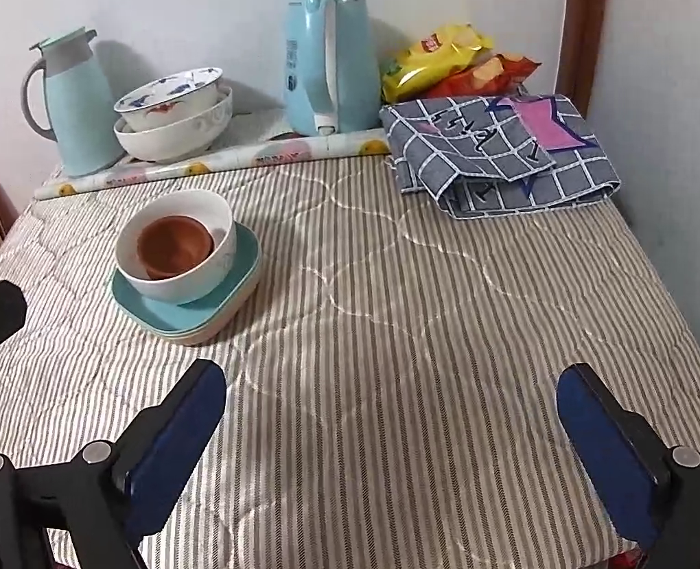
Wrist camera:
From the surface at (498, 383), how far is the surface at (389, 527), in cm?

14.4 centimetres.

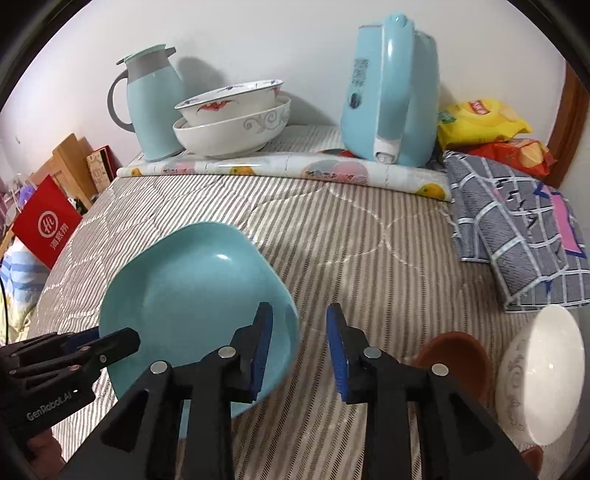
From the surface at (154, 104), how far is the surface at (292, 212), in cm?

34.4 centimetres.

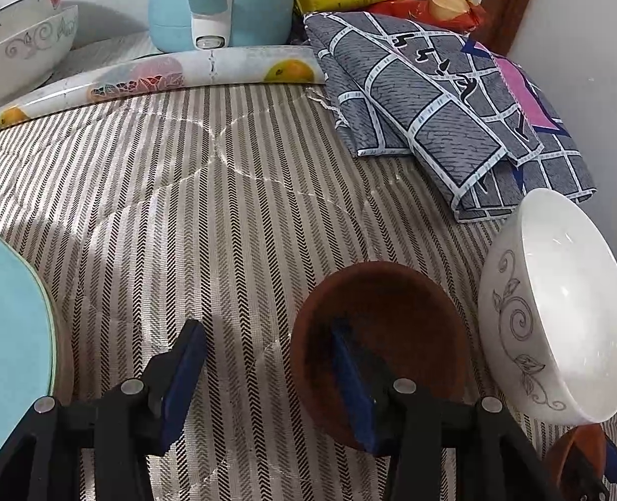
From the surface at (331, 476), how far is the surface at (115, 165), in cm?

20.5 centimetres.

